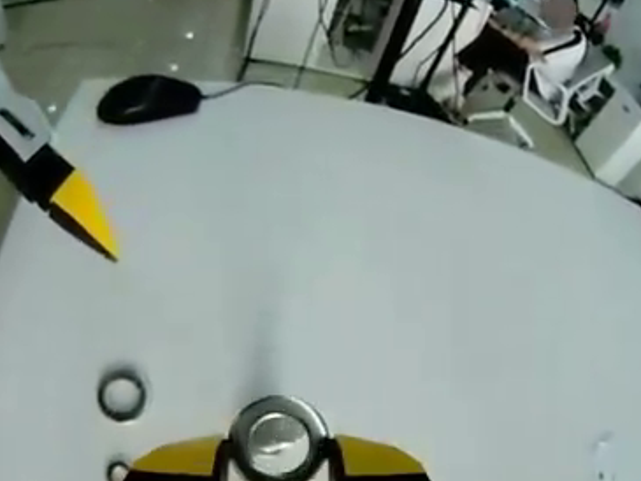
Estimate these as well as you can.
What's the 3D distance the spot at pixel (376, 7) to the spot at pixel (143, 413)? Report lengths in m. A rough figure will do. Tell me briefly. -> It comes to 2.48 m.
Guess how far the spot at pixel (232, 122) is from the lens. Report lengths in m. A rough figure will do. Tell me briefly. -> Depth: 0.37 m.
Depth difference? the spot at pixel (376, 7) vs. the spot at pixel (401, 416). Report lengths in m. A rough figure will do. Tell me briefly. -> By about 1.78 m.
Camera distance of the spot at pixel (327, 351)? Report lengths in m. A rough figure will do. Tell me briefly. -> Roughly 0.26 m from the viewpoint.
